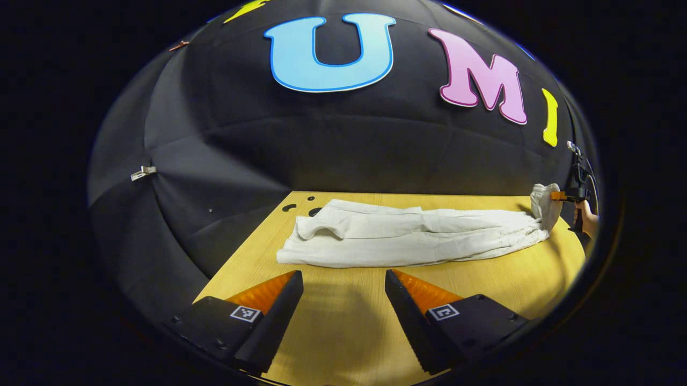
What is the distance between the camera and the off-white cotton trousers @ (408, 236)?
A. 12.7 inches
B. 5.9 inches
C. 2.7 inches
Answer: A. 12.7 inches
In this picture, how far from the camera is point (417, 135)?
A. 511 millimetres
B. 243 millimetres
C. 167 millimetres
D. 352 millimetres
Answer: D. 352 millimetres
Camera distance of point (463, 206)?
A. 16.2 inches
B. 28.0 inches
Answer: A. 16.2 inches
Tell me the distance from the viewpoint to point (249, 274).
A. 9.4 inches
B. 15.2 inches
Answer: A. 9.4 inches
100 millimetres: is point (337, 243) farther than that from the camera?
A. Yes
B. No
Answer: A. Yes
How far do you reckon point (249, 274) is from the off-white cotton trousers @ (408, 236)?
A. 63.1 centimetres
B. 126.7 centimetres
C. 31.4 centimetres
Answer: C. 31.4 centimetres
